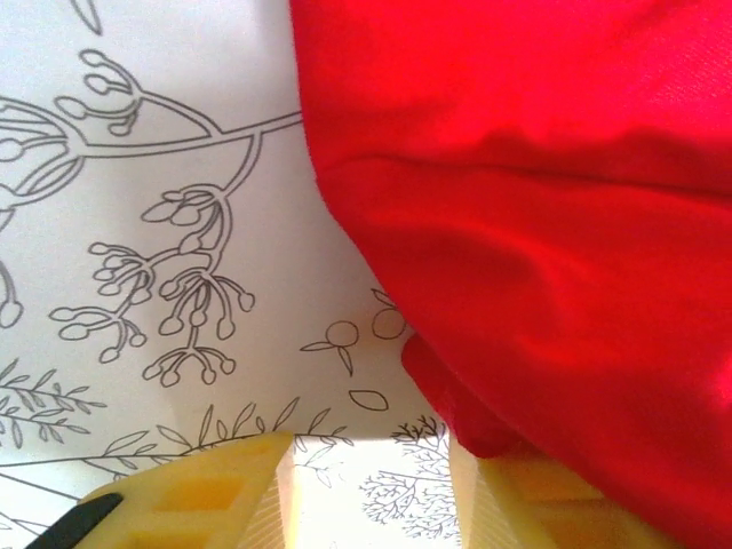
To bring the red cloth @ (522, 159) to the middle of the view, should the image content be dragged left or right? left
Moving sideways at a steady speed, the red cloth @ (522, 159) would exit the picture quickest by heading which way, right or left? right
